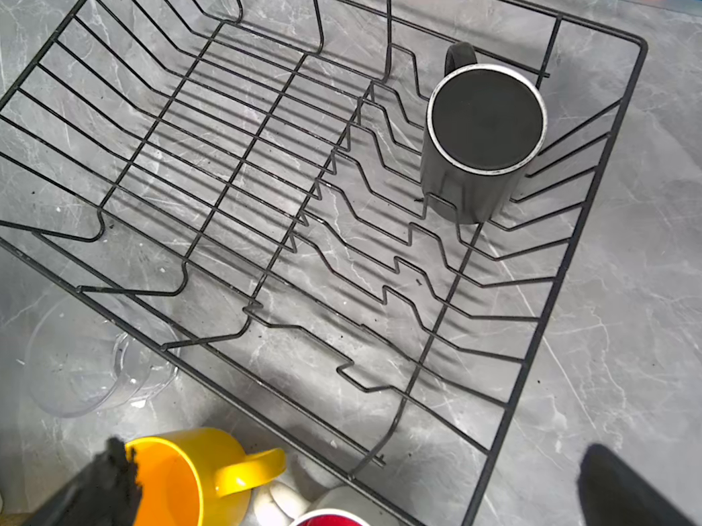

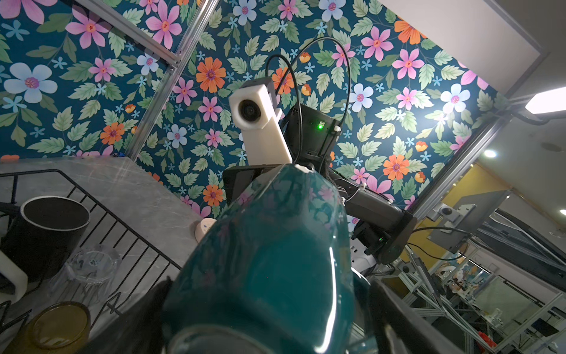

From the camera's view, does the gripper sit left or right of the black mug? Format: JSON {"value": "right"}
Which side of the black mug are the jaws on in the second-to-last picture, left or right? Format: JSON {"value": "left"}
